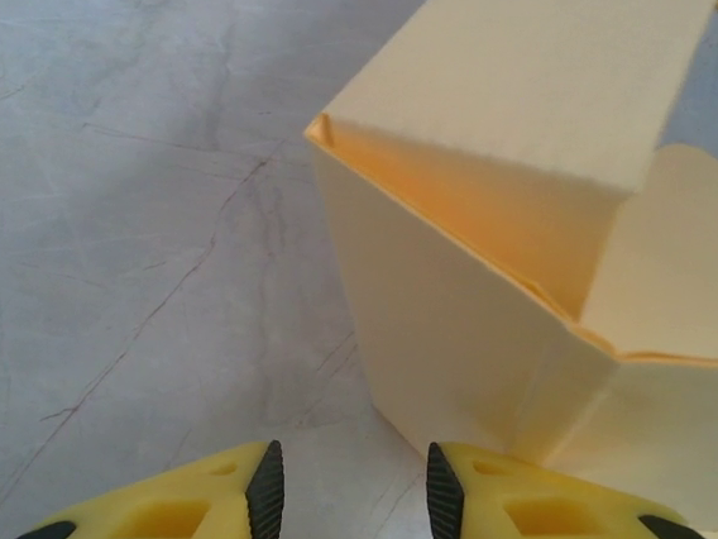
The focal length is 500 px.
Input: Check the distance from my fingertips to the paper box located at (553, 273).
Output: roughly 5.5 centimeters
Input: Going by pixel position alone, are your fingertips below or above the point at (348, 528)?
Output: above
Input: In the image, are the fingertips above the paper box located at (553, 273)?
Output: no
